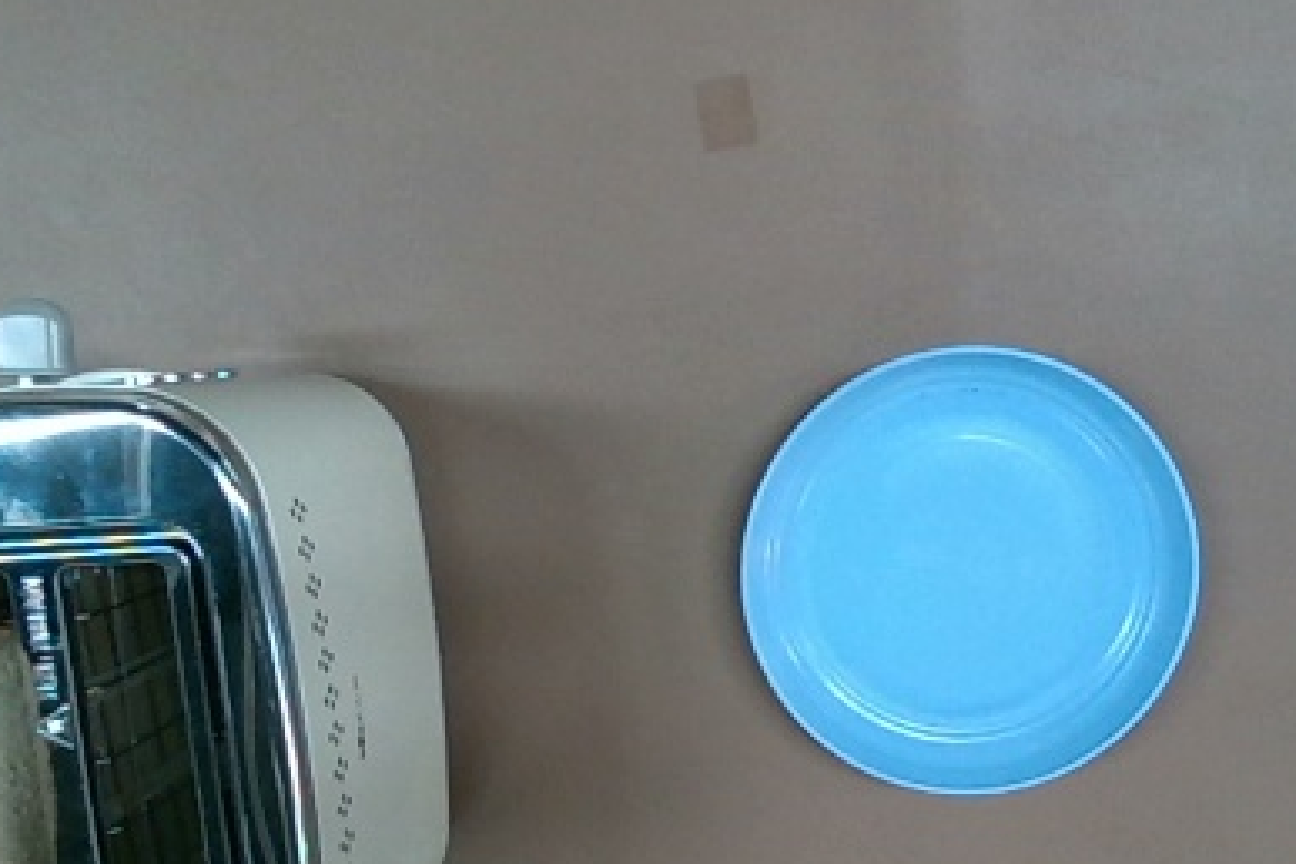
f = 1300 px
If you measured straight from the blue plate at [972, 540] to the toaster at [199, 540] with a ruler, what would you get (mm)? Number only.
319

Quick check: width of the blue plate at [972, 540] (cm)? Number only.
19.9

